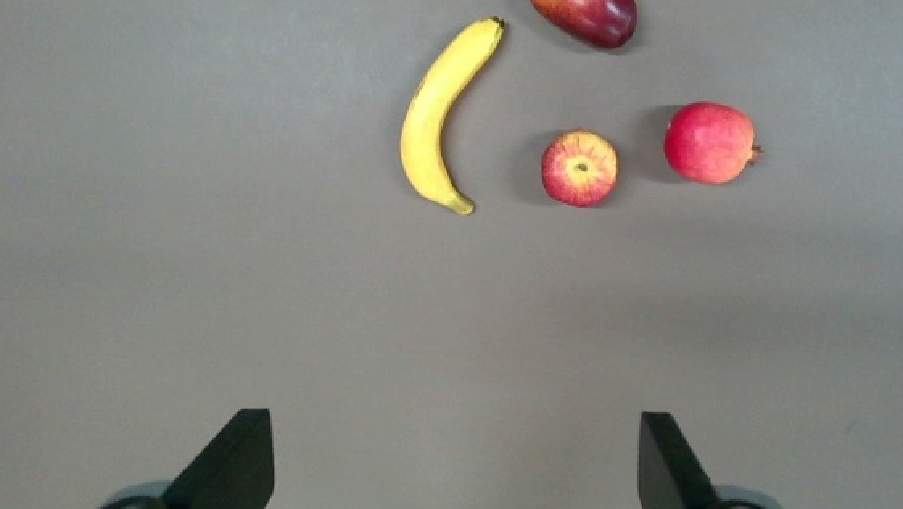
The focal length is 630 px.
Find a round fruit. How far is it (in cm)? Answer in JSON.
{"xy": [709, 137], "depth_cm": 54.9}
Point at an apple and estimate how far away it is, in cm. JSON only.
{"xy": [580, 160], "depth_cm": 56.4}
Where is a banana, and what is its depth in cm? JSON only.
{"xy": [474, 47], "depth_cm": 58.3}
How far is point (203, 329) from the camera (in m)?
0.677
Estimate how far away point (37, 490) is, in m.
0.716
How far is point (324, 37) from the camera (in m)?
0.626
